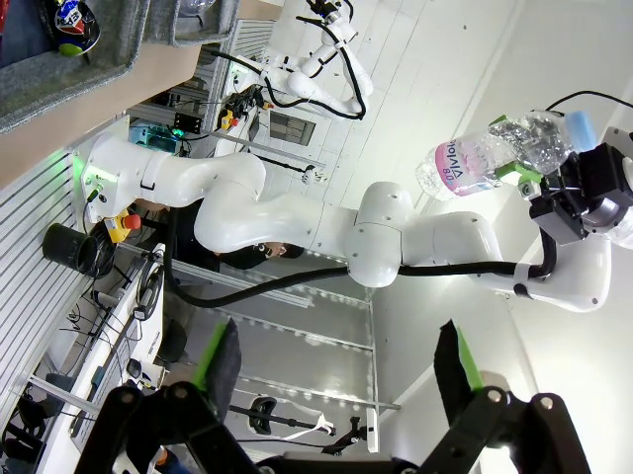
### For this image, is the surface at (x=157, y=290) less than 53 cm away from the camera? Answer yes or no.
No.

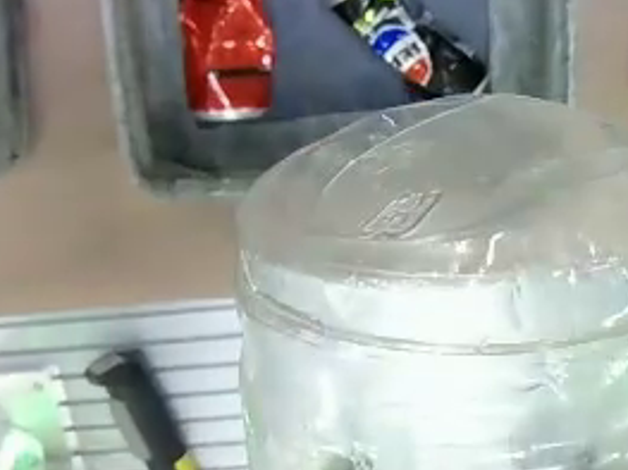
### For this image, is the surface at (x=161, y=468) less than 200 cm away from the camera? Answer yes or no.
Yes.

